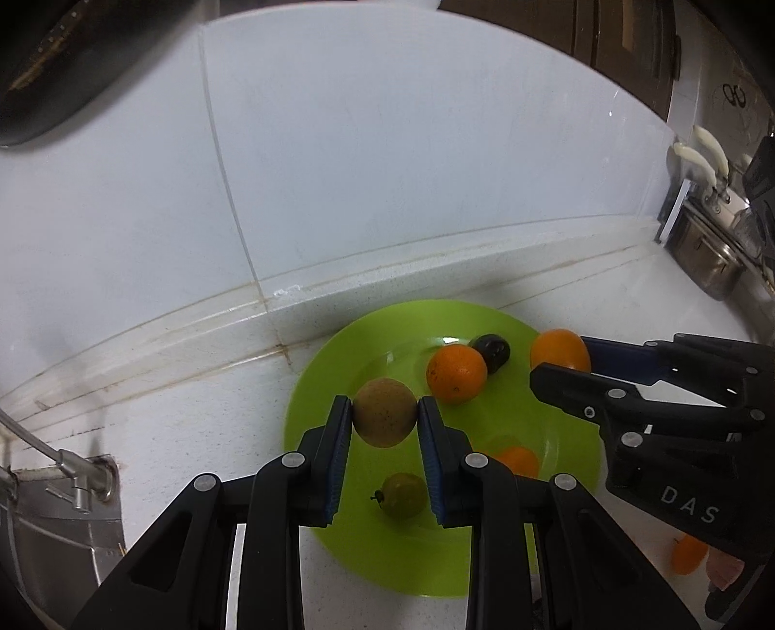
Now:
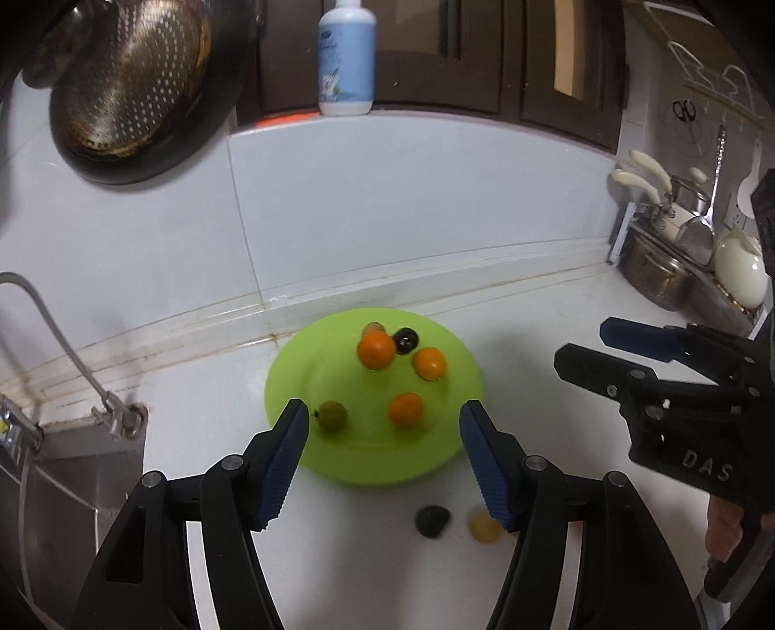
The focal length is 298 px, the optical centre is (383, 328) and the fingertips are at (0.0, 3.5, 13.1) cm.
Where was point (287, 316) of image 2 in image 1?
[302, 317]
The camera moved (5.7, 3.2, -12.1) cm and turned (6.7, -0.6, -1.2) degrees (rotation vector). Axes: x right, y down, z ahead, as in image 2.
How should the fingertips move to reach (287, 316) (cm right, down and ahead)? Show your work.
In image 1: (302, 317)
Lens distortion: small
With the camera's turn undone = (302, 317) rotated by (-6.7, 0.6, 1.2) degrees = (305, 350)
Shift in y = 350 - 316 = 34 px
Pixels from centre = 350 - 328 = 22 px
Depth = (focal length · move down - pixels from centre · move ahead) / shift = (298 · 3.2 - 22 · (-12.1)) / 34 = (953.6 - (-266.2)) / 34 = 1219.8 / 34 = 35.9 cm
Right of the camera ≈ -12.0 cm
Down from the camera ≈ -1.6 cm
From the fingertips = (right, down, depth) - fingertips = (-12.0, -1.6, 35.9) - (0.0, 3.5, 13.1) = (-12.0, -5.1, 22.8) cm
Between the fingers? no
